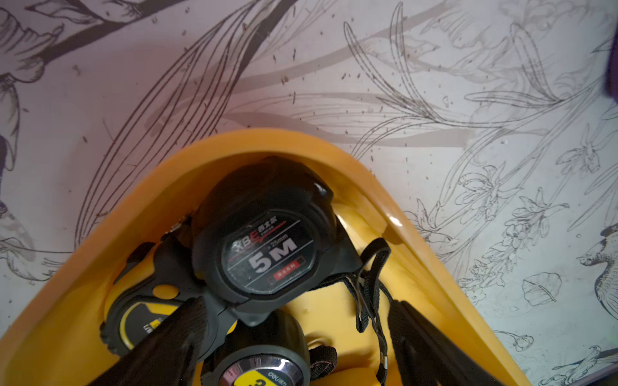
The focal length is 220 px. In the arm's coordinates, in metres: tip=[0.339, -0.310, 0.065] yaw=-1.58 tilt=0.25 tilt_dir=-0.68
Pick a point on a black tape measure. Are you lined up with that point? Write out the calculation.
Black tape measure: pixel (267, 240)
Where the gripper would land: (298, 297)
Error right in the picture ≈ -0.012 m
Error up in the picture ≈ 0.031 m
Picture right, in the arm's axes = (cos(yaw), sin(yaw)) = (cos(-1.58), sin(-1.58)) = (-0.009, -1.000)
Picture up, in the arm's axes = (-sin(yaw), cos(yaw)) = (1.000, -0.009)
Move = error right * picture right + error up * picture up = -0.012 * (-0.009, -1.000) + 0.031 * (1.000, -0.009) = (0.031, 0.012) m
New position = tip + move = (0.339, -0.310) + (0.031, 0.012) = (0.370, -0.298) m
Length of the move = sqrt(0.031^2 + 0.012^2) = 0.033 m
Lined up (within 0.02 m)? 0.033 >= 0.02, so no
